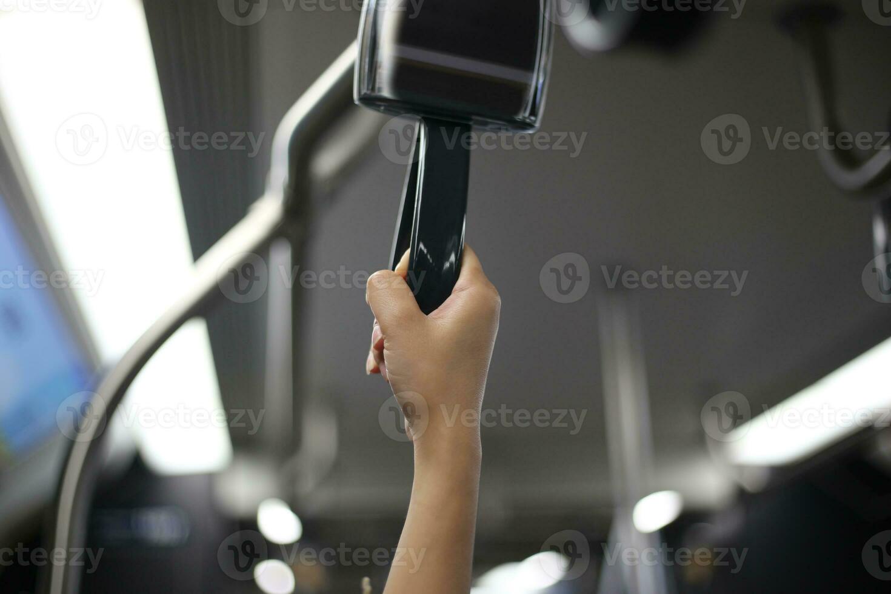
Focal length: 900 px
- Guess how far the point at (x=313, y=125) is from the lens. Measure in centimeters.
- I'd say 88.8 centimeters.
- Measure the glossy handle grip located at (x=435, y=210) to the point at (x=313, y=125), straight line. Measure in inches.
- It comes to 10.5 inches.
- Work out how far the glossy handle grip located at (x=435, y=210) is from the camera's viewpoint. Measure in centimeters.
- The depth is 67.7 centimeters.
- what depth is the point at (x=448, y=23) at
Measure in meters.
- I'd say 0.645 meters.
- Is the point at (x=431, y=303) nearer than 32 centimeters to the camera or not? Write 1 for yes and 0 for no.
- 0
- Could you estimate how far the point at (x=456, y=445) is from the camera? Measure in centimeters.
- Maybe 65.5 centimeters.
